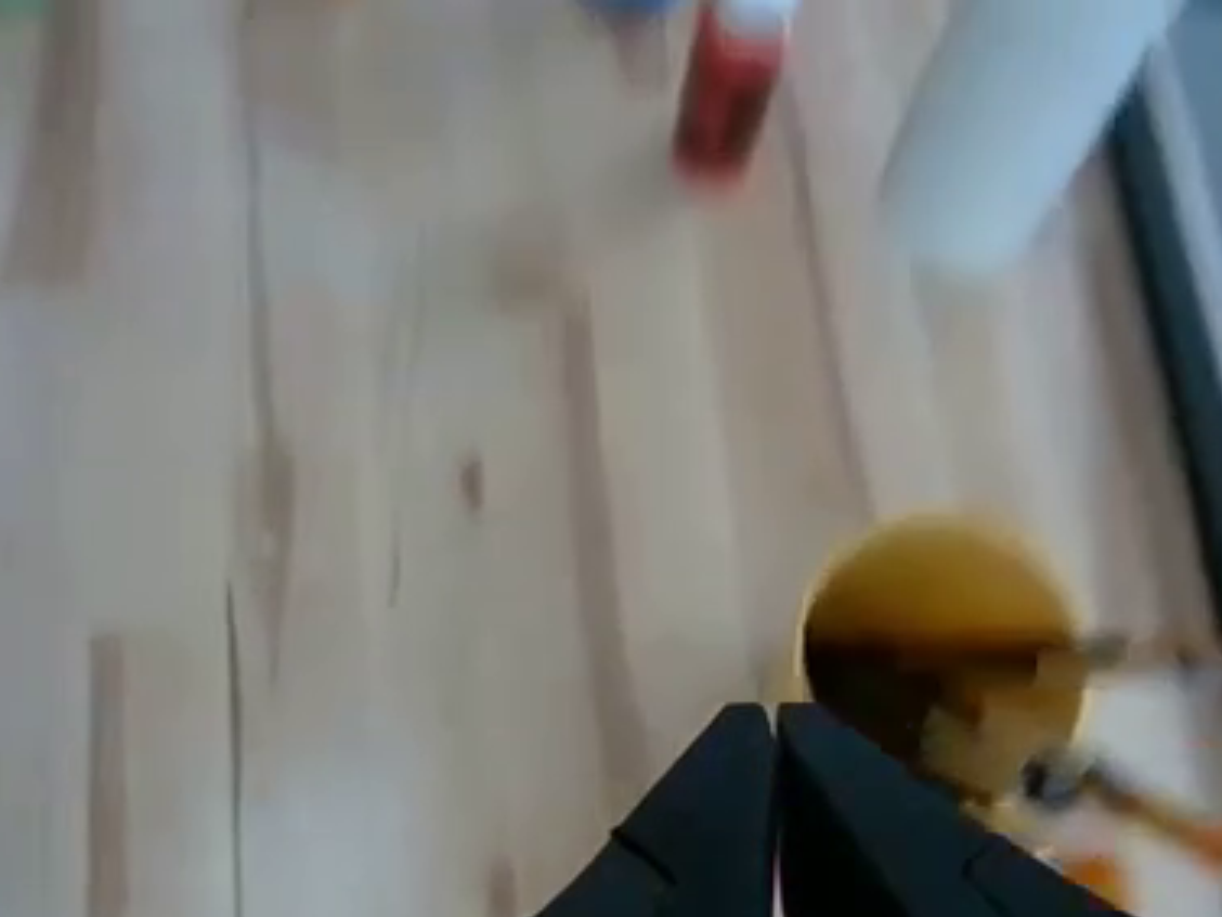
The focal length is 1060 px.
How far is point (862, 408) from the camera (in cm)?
41.1
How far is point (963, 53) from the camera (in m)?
0.30
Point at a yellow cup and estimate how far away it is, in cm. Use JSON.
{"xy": [940, 583], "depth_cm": 31.4}
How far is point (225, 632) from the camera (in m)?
0.35
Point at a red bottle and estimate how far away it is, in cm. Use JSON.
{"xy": [739, 47], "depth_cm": 35.1}
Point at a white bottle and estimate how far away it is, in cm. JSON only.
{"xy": [1035, 63], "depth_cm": 28.7}
